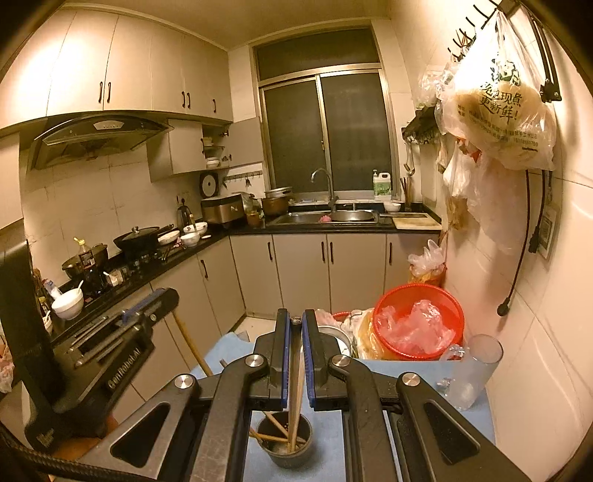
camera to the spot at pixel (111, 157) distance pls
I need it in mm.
Approx. 1075 millimetres

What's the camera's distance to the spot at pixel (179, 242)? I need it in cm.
Approx. 140.4 centimetres

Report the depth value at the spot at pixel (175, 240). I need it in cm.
Approx. 146.9 centimetres

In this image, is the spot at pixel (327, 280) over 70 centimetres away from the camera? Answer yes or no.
Yes

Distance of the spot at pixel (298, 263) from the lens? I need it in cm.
Approx. 152.9 centimetres

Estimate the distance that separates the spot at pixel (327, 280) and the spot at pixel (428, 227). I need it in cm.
Approx. 74.1 centimetres

